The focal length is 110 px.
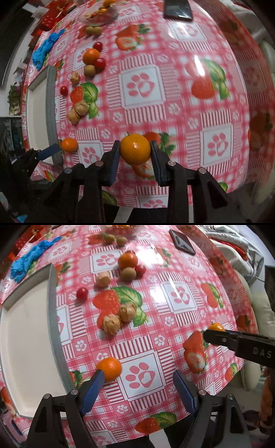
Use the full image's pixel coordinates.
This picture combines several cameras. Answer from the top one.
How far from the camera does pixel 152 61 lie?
177 millimetres

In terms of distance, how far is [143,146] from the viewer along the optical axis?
96 millimetres

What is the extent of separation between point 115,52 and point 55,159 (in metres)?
0.308

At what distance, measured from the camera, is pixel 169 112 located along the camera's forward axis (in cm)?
17.0

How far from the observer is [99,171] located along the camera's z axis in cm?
6.3

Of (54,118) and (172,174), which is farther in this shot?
(54,118)

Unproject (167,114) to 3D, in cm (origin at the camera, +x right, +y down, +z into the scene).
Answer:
(5.3, -0.4, 17.1)

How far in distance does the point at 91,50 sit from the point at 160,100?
17.4 centimetres

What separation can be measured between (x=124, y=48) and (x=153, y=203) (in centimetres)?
34.1

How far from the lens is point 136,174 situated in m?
0.182

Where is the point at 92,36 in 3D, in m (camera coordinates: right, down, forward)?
(-0.119, -0.224, 0.215)

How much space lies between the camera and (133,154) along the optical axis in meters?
0.092

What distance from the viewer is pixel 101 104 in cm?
20.0

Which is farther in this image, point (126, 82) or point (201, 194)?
point (126, 82)

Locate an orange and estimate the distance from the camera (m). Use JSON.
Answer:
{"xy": [135, 148], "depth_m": 0.094}

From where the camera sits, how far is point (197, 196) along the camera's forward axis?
0.044m

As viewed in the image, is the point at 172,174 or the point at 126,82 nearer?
the point at 172,174

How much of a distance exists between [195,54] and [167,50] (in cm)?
5.7
